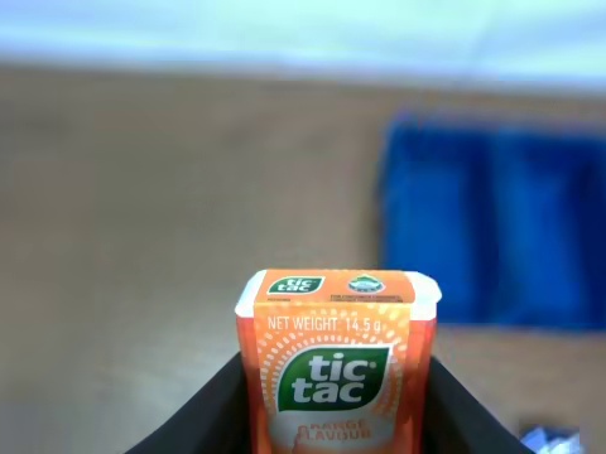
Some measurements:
Going straight from the orange candy box at (337, 366) to the tray at (564, 227) covers 36.8 centimetres.
The depth of the surface at (491, 286) is 32.8 centimetres.
The tray at (564, 227) appears at a camera distance of 35.8 centimetres.
The actual distance between the surface at (491, 286) and the surface at (299, 157) is close to 20.8 centimetres.
